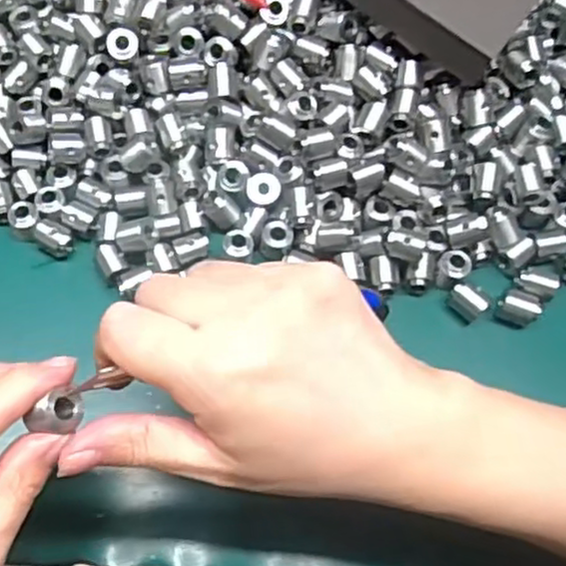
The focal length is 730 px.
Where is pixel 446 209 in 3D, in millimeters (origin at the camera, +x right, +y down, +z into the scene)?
(82, -37, 384)

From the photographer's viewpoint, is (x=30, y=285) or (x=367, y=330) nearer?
(x=367, y=330)

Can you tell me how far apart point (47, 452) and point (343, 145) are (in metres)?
0.225

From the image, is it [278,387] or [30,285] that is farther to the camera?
[30,285]

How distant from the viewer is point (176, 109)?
0.395 metres

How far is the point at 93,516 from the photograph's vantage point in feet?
1.185

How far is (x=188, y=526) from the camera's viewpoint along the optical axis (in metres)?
0.370

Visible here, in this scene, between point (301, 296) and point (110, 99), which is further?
point (110, 99)

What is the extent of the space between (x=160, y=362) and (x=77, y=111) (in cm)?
20.7

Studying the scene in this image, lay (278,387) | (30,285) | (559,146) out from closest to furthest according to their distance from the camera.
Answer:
(278,387)
(30,285)
(559,146)

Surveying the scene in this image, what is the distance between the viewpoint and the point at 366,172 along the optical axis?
385 millimetres

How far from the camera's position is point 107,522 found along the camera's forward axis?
0.364 metres

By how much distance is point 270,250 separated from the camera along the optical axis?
0.382 meters

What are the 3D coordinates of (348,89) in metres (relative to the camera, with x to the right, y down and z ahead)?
(0.033, -0.101, 0.391)

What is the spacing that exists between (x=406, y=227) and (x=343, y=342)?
155 millimetres

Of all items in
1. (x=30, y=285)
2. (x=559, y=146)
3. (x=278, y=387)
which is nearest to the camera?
(x=278, y=387)

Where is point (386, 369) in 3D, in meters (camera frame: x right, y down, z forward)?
(0.036, 0.031, 0.259)

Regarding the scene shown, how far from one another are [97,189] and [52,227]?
0.033 m

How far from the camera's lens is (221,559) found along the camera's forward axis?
32.3 cm

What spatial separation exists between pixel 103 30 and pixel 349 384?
25.1 cm

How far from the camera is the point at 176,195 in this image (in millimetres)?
381

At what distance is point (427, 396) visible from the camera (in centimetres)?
26.5

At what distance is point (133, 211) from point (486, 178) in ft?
0.607
